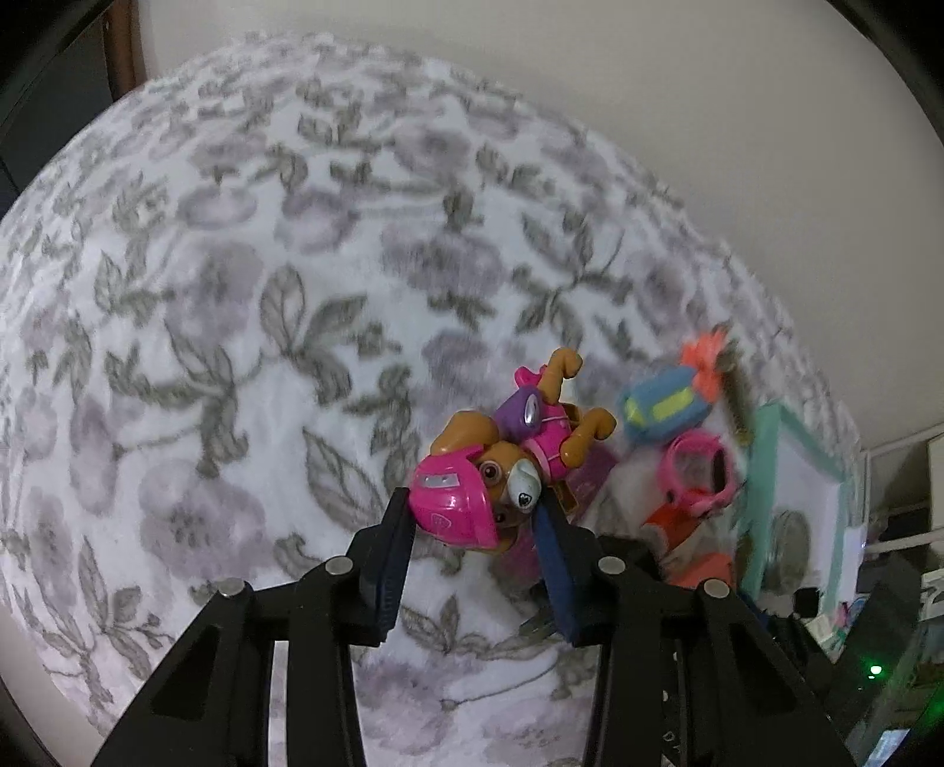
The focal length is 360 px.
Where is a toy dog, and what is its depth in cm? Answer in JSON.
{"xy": [479, 480], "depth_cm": 9.6}
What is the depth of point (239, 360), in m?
0.151
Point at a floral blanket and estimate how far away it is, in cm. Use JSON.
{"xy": [300, 251], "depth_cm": 17.5}
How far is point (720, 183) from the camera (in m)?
0.279
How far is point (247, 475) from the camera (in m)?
0.140
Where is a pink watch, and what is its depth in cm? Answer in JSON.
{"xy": [702, 443], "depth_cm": 19.9}
